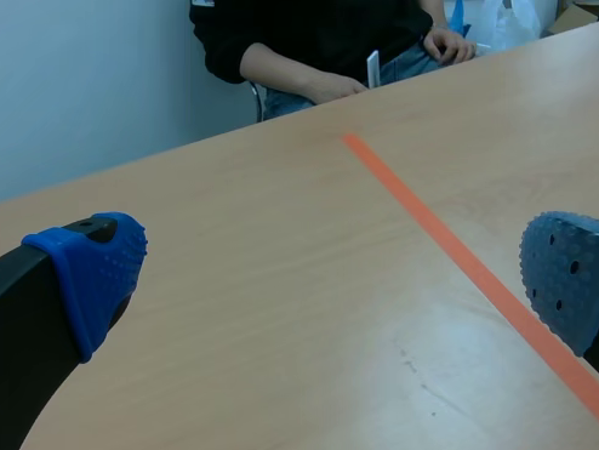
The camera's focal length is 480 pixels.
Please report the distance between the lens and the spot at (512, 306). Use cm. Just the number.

37.5

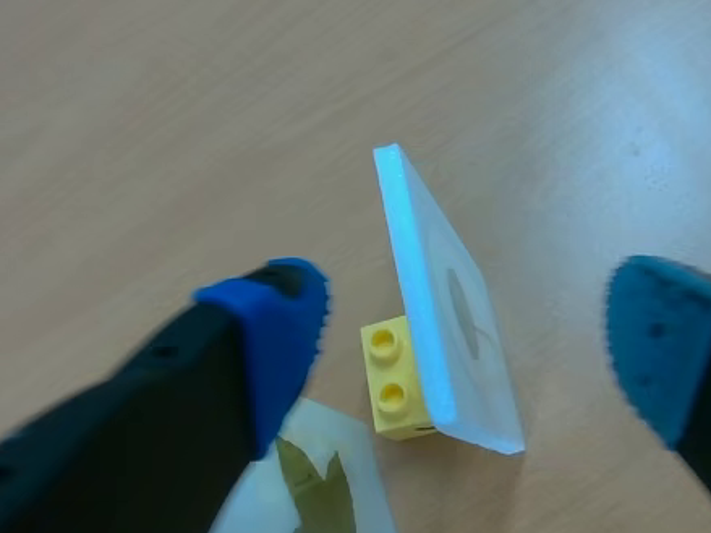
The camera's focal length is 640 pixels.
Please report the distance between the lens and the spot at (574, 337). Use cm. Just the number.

18.5

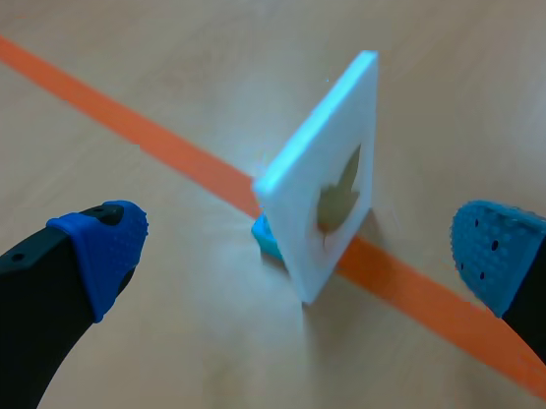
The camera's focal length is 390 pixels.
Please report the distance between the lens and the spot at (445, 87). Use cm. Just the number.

22.2

